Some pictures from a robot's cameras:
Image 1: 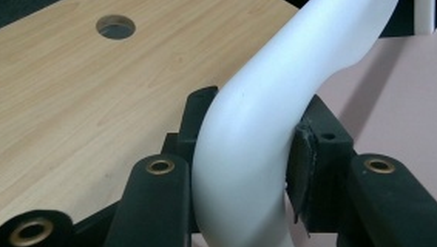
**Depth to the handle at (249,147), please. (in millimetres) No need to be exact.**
84 mm

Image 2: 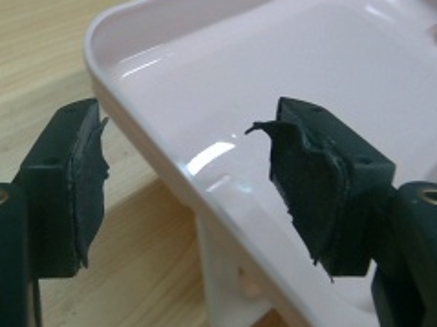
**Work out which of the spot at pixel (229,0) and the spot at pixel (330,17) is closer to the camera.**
the spot at pixel (229,0)

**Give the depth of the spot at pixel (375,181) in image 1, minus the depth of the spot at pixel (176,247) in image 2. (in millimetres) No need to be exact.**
-151 mm

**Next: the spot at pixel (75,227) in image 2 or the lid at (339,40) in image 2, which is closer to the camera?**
the spot at pixel (75,227) in image 2

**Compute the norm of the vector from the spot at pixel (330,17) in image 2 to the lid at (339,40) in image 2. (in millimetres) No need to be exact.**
17 mm

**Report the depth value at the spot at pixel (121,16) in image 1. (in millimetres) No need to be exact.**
463 mm

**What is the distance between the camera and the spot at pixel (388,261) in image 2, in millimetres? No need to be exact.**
76 mm

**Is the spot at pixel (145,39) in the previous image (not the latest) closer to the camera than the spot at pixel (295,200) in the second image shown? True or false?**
false

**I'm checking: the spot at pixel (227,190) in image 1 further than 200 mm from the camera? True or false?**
false

